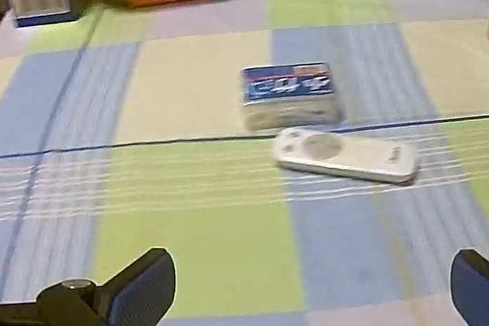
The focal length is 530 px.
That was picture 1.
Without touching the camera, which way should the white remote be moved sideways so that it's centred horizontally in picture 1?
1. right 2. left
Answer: 2. left
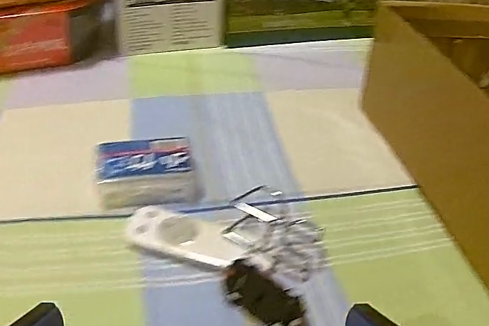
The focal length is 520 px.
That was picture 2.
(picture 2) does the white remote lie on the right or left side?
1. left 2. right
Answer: 1. left
